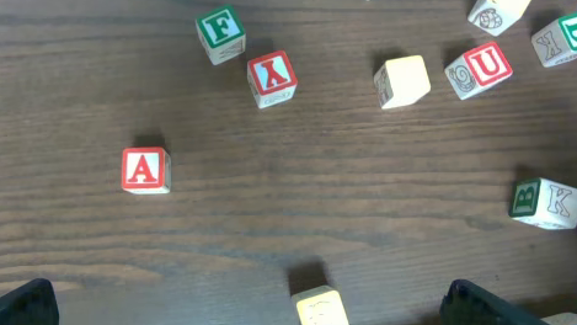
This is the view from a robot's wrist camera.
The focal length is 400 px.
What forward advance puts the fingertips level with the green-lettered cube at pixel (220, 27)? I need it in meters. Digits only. 0.253
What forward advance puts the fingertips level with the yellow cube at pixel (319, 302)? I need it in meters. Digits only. 0.132
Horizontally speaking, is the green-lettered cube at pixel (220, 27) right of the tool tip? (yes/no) No.
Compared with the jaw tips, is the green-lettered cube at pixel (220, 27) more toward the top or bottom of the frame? Top.
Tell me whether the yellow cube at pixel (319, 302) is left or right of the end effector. right
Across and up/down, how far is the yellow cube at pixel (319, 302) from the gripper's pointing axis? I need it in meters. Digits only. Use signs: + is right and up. [0.050, -0.134]
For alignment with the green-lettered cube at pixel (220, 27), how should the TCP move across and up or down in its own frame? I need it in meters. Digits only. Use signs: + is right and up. [-0.020, 0.030]
